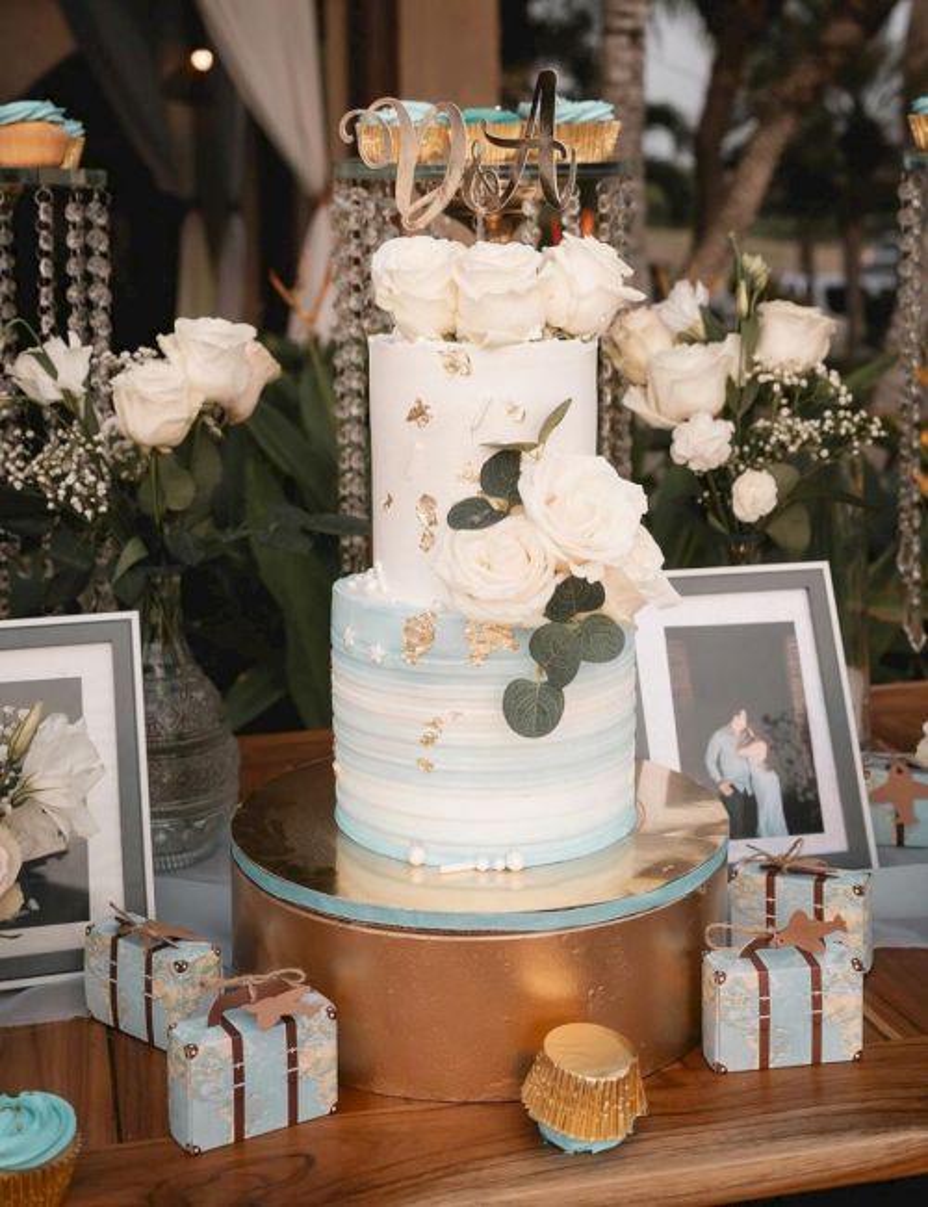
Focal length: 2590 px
Q1. How far back from the lens is the surface at 516,500? Use a full sentence.
A1. From the lens, the surface at 516,500 is about 1.6 metres away.

Q2. Which is farther away in this picture, the white flower arrangement @ 550,563 or the framed photo of couple @ 760,708? Use a full sentence.
A2. Out of the white flower arrangement @ 550,563 and the framed photo of couple @ 760,708, the one further from the camera is the framed photo of couple.

Q3. how far away is the gold monogram cake topper @ 464,156 from the white flower arrangement @ 550,563
Use a full sentence.
A3. The segment joining the white flower arrangement @ 550,563 and the gold monogram cake topper @ 464,156 has a length of 0.3 metres.

Q4. Could you tell me how far apart the framed photo of couple @ 760,708 and the surface at 342,947 really are? Use a full sentence.
A4. As the crow flies, the framed photo of couple @ 760,708 to the surface at 342,947 is 0.5 metres.

Q5. Is the surface at 342,947 nearer to the point the photo was taken from than the surface at 121,506? Yes or no?
A5. yes

Q6. the depth at the gold monogram cake topper? Use a full sentence.
A6. The gold monogram cake topper appears at a camera distance of 1.6 metres.

Q7. The two-tier wedding cake and the surface at 693,409: which is further from the camera? Use a full sentence.
A7. Measured from the camera, the farther of the two-tier wedding cake and the surface at 693,409 is the surface at 693,409.

Q8. how far is it the two-tier wedding cake @ 489,565 to the surface at 121,506
Use a full sentence.
A8. From the two-tier wedding cake @ 489,565 to the surface at 121,506 it is 0.5 metres.

